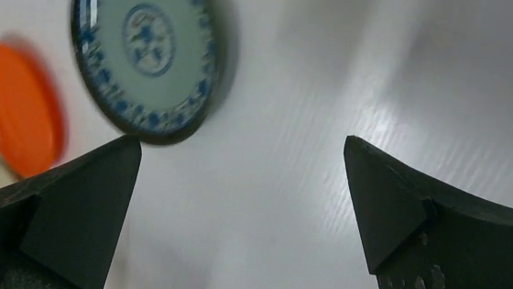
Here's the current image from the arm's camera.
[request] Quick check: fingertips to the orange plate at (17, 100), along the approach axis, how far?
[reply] Around 167mm
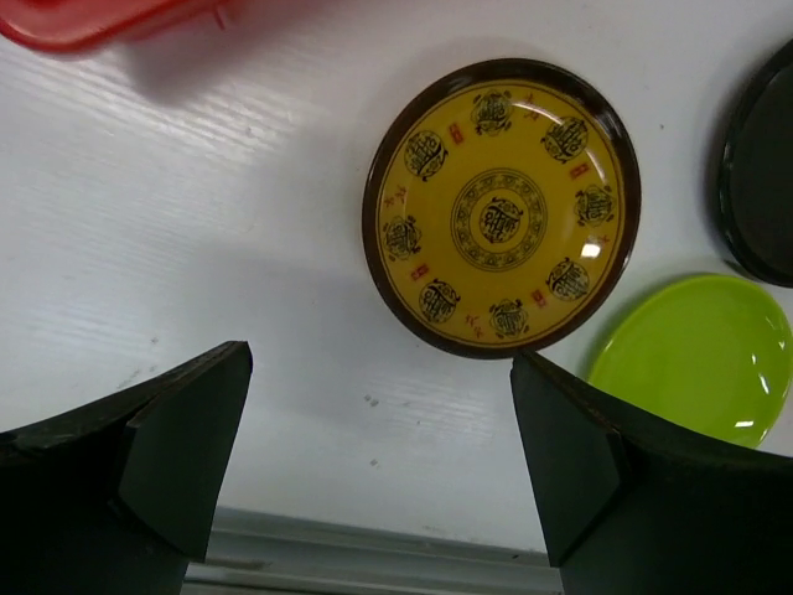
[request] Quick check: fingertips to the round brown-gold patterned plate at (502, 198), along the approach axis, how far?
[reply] Around 124mm
